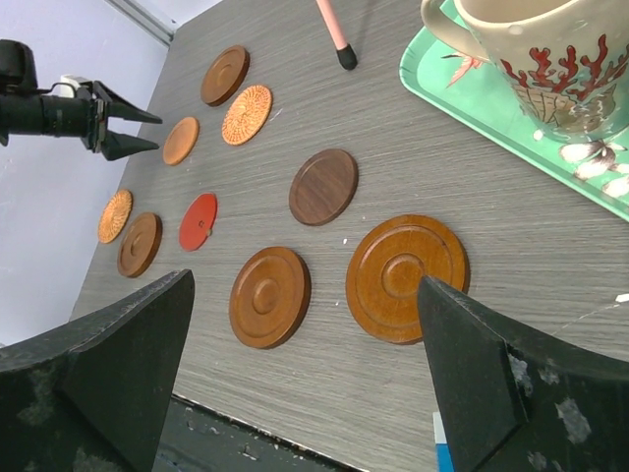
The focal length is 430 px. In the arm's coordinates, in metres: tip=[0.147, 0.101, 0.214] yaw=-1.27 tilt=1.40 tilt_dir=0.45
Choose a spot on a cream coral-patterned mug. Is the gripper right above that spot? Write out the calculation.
Cream coral-patterned mug: pixel (569, 48)
Spot straight below the gripper: (498, 367)
Error right in the picture: about 0.099 m
Error up in the picture: about 0.134 m
Picture right, in the arm's axes = (cos(yaw), sin(yaw)) = (cos(-1.27), sin(-1.27)) = (0.296, -0.955)
Picture up, in the arm's axes = (-sin(yaw), cos(yaw)) = (0.955, 0.296)
Move = error right * picture right + error up * picture up = 0.099 * (0.296, -0.955) + 0.134 * (0.955, 0.296) = (0.157, -0.055) m
Goal = tip + move = (0.147, 0.101) + (0.157, -0.055) = (0.304, 0.046) m
Distance to move = sqrt(0.157^2 + (-0.055)^2) = 0.166 m
Lined up (within 0.02 m)? 0.166 >= 0.02, so no
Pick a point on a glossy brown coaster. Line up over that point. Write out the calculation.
Glossy brown coaster: pixel (410, 248)
Spot straight below the gripper: (498, 367)
Error right in the picture: about -0.051 m
Error up in the picture: about 0.102 m
Picture right, in the arm's axes = (cos(yaw), sin(yaw)) = (cos(-1.27), sin(-1.27)) = (0.296, -0.955)
Picture up, in the arm's axes = (-sin(yaw), cos(yaw)) = (0.955, 0.296)
Move = error right * picture right + error up * picture up = -0.051 * (0.296, -0.955) + 0.102 * (0.955, 0.296) = (0.082, 0.079) m
Goal = tip + move = (0.147, 0.101) + (0.082, 0.079) = (0.229, 0.180) m
Distance to move = sqrt(0.082^2 + 0.079^2) = 0.114 m
Lined up already (within 0.02 m)? 0.114 >= 0.02, so no
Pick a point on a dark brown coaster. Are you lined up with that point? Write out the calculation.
Dark brown coaster: pixel (323, 187)
Spot straight below the gripper: (498, 367)
Error right in the picture: about -0.142 m
Error up in the picture: about 0.201 m
Picture right, in the arm's axes = (cos(yaw), sin(yaw)) = (cos(-1.27), sin(-1.27)) = (0.296, -0.955)
Picture up, in the arm's axes = (-sin(yaw), cos(yaw)) = (0.955, 0.296)
Move = error right * picture right + error up * picture up = -0.142 * (0.296, -0.955) + 0.201 * (0.955, 0.296) = (0.150, 0.195) m
Goal = tip + move = (0.147, 0.101) + (0.150, 0.195) = (0.297, 0.296) m
Distance to move = sqrt(0.150^2 + 0.195^2) = 0.246 m
Lined up (within 0.02 m)? 0.246 >= 0.02, so no
